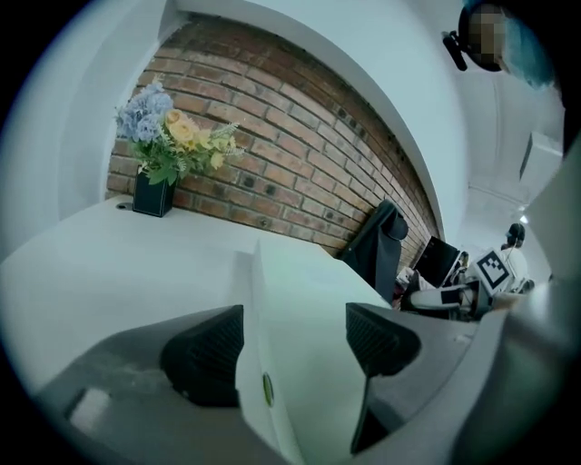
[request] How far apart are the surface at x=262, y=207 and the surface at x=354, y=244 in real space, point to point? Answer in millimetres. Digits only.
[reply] 480
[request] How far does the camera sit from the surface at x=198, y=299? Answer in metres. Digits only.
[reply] 0.159
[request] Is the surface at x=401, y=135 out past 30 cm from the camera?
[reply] Yes
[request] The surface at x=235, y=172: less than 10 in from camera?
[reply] No
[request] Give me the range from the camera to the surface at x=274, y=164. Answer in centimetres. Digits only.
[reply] 42.8
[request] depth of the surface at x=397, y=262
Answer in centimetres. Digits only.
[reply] 74.0
